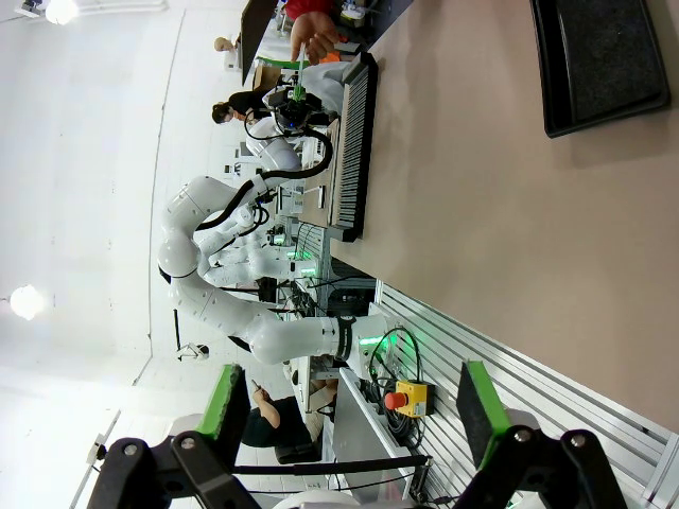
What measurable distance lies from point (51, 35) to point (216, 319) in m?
6.056

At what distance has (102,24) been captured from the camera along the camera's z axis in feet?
12.900

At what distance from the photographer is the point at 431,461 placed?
0.776 metres

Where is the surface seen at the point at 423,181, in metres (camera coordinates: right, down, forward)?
(0.137, -0.137, 0.615)

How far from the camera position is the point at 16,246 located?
422.8cm

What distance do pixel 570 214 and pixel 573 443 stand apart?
0.952 feet

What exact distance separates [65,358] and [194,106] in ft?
13.221

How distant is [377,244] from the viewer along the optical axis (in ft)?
2.666

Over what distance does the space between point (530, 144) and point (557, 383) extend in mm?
320

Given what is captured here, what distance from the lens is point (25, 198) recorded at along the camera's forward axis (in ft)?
13.622

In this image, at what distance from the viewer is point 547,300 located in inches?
13.09

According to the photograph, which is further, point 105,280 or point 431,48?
point 105,280

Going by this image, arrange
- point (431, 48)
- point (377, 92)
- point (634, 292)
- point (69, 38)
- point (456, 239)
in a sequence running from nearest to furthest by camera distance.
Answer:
point (634, 292), point (456, 239), point (431, 48), point (377, 92), point (69, 38)

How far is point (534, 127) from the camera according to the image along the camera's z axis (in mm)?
354

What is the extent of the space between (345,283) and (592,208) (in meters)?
1.927

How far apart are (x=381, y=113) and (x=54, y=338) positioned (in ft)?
19.935

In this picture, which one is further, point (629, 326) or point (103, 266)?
point (103, 266)

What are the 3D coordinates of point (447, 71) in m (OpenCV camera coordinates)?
(0.168, -0.306, 0.537)

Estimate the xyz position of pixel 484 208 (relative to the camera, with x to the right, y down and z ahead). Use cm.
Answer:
(17.7, -6.9, 44.9)

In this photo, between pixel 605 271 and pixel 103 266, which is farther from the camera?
pixel 103 266

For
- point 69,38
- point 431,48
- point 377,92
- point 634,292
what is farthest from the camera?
point 69,38

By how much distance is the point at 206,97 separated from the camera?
4.543m

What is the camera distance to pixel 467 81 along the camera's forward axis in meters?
0.482
